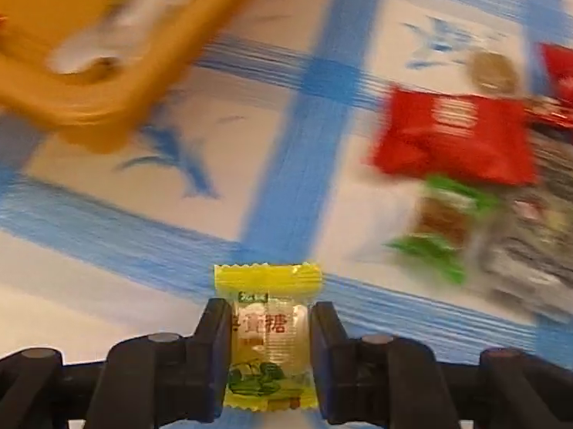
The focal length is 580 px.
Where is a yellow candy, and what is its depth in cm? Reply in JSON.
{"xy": [269, 341], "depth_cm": 14.4}
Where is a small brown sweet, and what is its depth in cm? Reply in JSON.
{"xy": [495, 70], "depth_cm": 27.3}
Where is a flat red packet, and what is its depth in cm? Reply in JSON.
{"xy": [455, 137], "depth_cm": 22.0}
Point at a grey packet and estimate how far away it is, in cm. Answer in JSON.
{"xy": [543, 241], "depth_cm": 19.7}
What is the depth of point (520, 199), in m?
0.21
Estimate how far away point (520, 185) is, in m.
0.21
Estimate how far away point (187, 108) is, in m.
0.25
